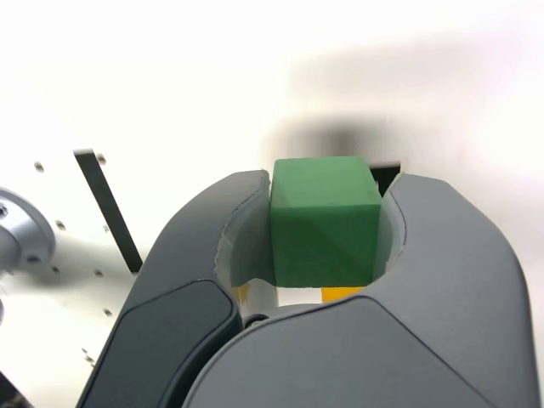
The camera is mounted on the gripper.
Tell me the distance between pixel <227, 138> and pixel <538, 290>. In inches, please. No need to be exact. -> 14
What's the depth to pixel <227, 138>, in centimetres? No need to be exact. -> 28
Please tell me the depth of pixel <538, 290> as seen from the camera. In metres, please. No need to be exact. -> 0.35
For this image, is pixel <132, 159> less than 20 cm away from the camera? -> No.
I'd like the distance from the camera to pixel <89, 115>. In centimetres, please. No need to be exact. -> 28
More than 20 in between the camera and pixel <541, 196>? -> No.
